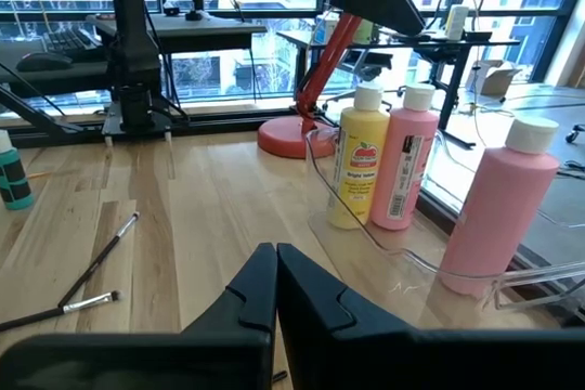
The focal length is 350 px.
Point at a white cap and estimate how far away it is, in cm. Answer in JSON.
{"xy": [534, 129], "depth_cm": 25.1}
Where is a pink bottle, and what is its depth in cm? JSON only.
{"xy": [414, 122], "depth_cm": 35.0}
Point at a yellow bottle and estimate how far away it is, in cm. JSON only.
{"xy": [363, 118], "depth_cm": 35.1}
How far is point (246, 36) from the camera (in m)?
1.111
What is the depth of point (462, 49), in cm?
269.5
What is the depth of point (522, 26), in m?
3.618
